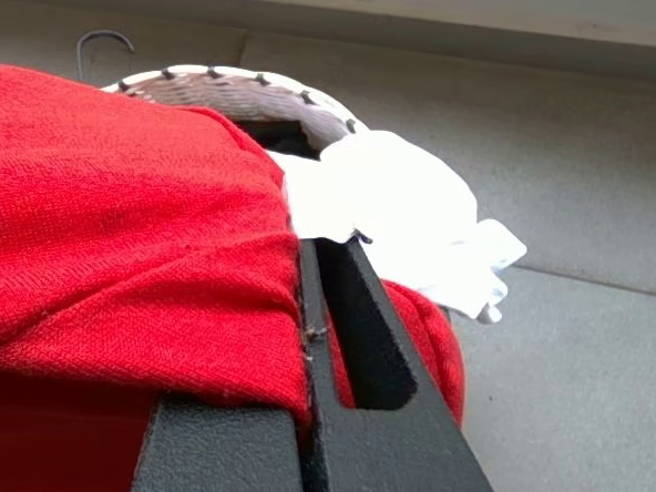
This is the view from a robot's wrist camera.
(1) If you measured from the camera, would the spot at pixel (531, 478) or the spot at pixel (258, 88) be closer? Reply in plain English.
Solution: Out of the spot at pixel (531, 478) and the spot at pixel (258, 88), closest to the camera is the spot at pixel (258, 88).
